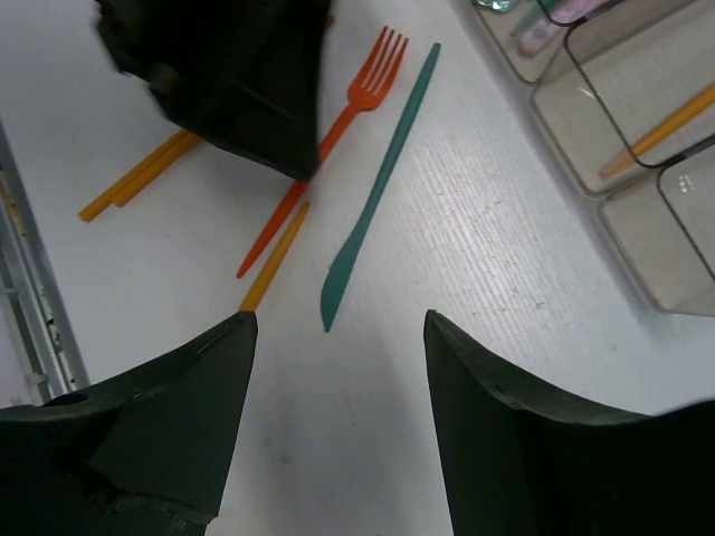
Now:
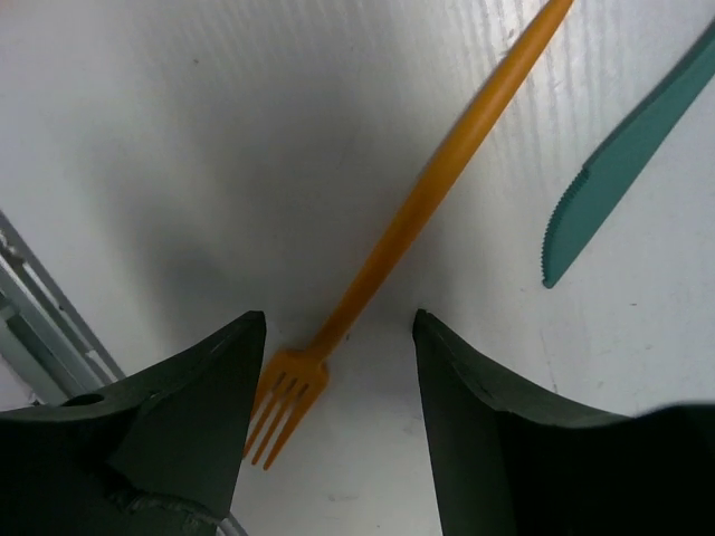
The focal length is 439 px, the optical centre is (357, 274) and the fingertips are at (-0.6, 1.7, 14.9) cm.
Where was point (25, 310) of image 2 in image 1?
[52, 382]
